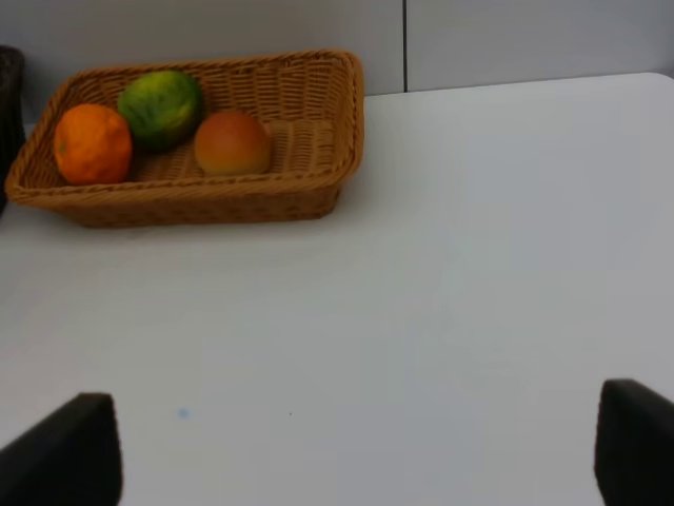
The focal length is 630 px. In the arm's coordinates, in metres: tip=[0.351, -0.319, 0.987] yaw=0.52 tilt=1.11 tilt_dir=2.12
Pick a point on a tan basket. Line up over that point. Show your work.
Tan basket: at (317, 196)
Where the gripper would land: below the image
Offset right in the image ≈ -0.034 m
Offset up in the image ≈ 0.321 m
Image right, in the arm's axes = (cos(yaw), sin(yaw)) = (cos(0.52), sin(0.52)) = (0.868, 0.497)
Image up, in the arm's axes = (-sin(yaw), cos(yaw)) = (-0.497, 0.868)
Move = offset right * image right + offset up * image up = -0.034 * (0.868, 0.497) + 0.321 * (-0.497, 0.868) = (-0.189, 0.262) m
New position = tip + move = (0.351, -0.319) + (-0.189, 0.262) = (0.162, -0.057) m
Distance to move = sqrt((-0.189)^2 + 0.262^2) = 0.323 m
Lined up before the move (within 0.02 m)? 0.323 >= 0.02, so no
